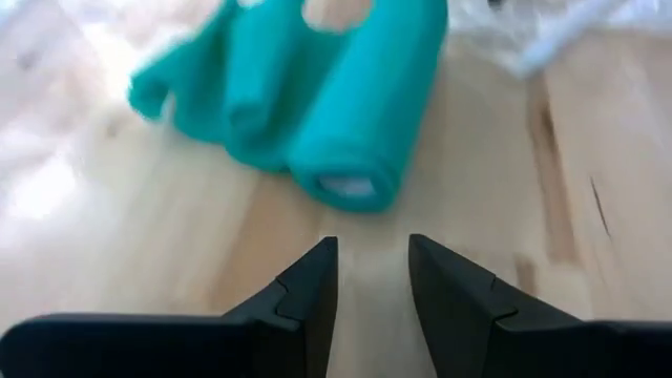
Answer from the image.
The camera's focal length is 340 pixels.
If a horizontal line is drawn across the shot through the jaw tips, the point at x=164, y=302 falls below it.
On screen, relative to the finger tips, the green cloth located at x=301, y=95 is higher.
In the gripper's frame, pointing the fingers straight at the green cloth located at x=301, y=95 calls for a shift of 2.6 centimetres left and 4.4 centimetres up.
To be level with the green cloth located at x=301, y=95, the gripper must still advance 5.8 centimetres.
